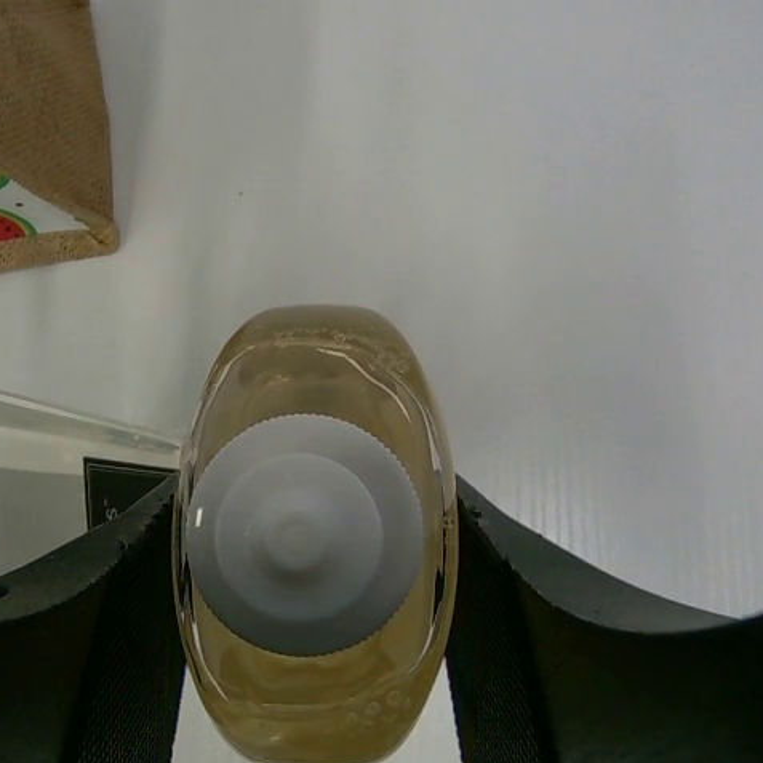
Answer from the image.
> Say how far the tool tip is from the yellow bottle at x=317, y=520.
6.0 cm.
